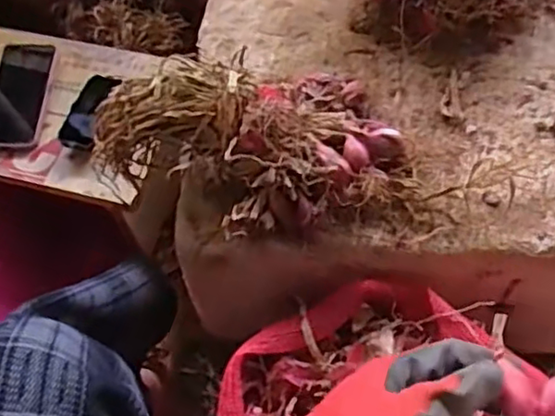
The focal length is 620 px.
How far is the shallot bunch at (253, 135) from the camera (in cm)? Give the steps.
Edge pixels: (93, 137), (415, 183)
Real span ≈ 29.4 cm
Span in pixels = √((415 − 93)² + (183 − 137)²) = 325 px
Distance = focal length × real span ÷ span in pixels = 620 × 29.4 ÷ 325 = 56.1 cm
